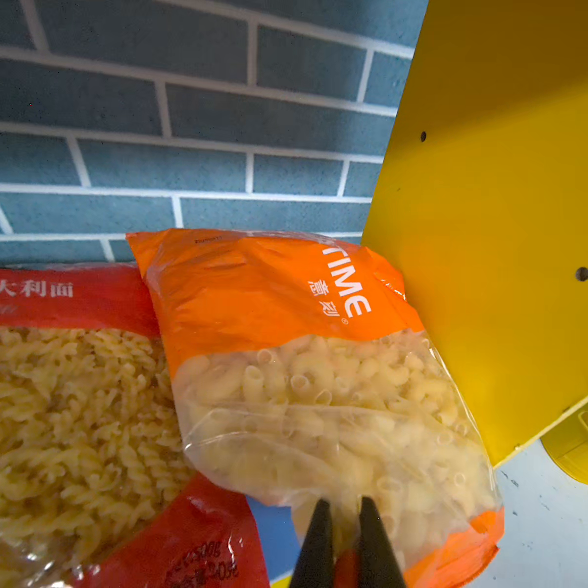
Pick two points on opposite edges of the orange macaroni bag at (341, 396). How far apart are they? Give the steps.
Actual span ≈ 13.5 cm
Edges: (183, 439), (445, 369)
Apparent span = √((445 - 183)² + (439 - 369)²) = 271 px
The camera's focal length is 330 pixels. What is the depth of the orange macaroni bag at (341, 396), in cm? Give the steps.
Distance from the camera = focal length · actual span / apparent span = 330 · 13.5 / 271 = 16.4 cm
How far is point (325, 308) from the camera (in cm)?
18.0
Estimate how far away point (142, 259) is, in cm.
20.4
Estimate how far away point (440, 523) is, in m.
0.13
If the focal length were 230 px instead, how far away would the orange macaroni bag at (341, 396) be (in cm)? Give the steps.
Distance from the camera = focal length · actual span / apparent span = 230 · 13.5 / 271 = 11.5 cm
